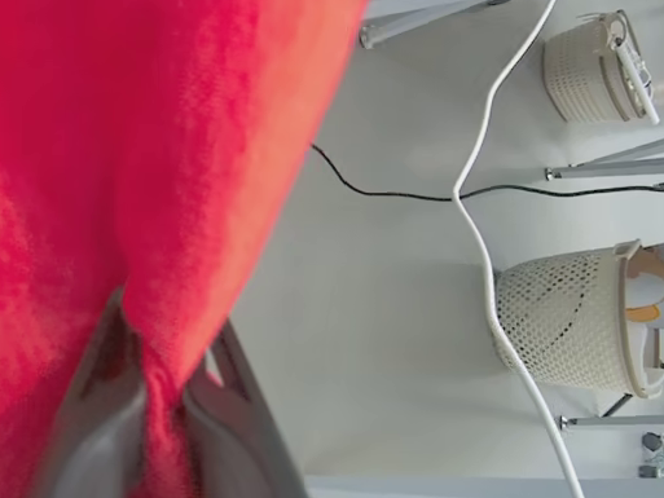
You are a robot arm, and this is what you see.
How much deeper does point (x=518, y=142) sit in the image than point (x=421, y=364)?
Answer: 0.48 m.
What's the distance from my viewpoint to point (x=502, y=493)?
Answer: 0.75 m.
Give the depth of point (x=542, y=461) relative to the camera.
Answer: 1.58 m.
